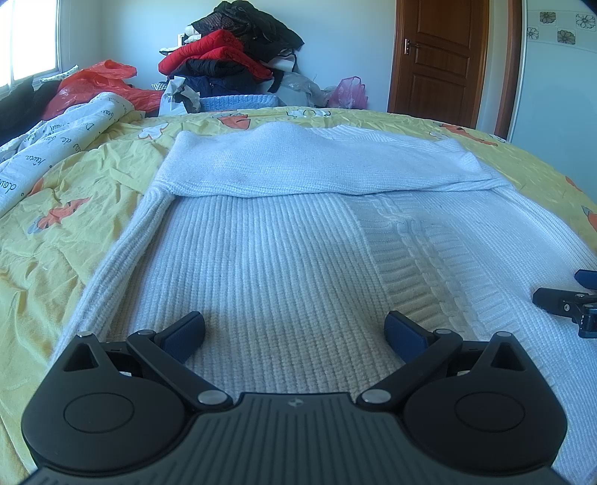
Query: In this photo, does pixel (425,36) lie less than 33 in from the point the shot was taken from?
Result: No
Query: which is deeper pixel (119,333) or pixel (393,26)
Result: Pixel (393,26)
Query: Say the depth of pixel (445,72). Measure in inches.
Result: Roughly 67.4 in
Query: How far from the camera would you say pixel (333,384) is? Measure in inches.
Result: Roughly 4.4 in
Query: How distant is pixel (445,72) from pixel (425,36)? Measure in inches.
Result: Roughly 14.1 in
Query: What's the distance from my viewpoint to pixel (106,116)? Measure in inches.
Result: Roughly 16.3 in
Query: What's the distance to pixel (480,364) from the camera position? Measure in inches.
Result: Roughly 2.5 in
